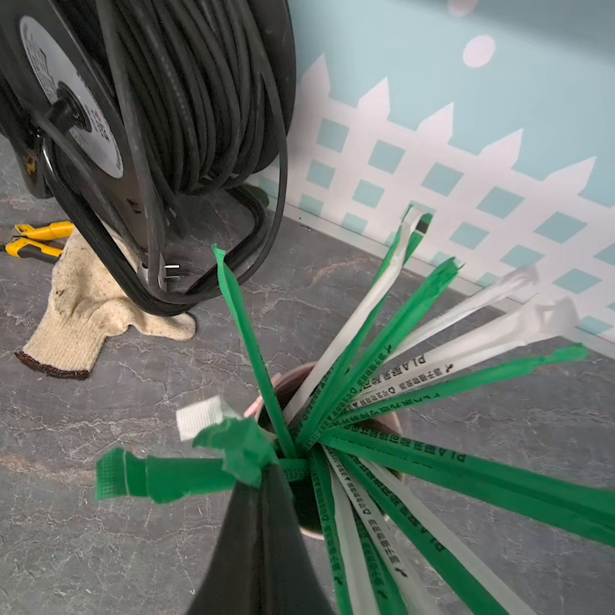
teleop check: sideways distance from claw to the off-white knitted cloth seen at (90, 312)?
=> Left by 0.190 m
how far away is the off-white knitted cloth from the camera in this shot
=> 0.377 m
